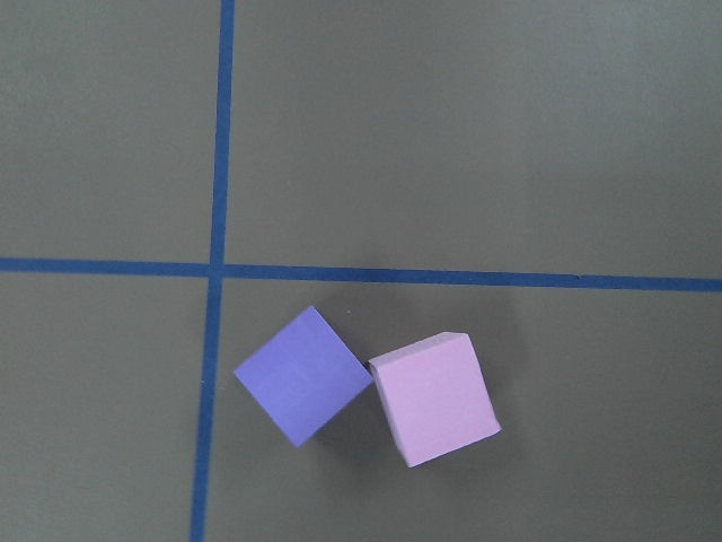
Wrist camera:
Prompt: A tight bounding box around the purple block at column 305, row 375 must grow to also include the pink block at column 430, row 381. Which side edge has to be pushed outward, the right or left one?
Response: right

Prompt: Suppose someone at the camera is told the purple block at column 305, row 375 is rightward of the pink block at column 430, row 381. Were they told the truth?
Response: no

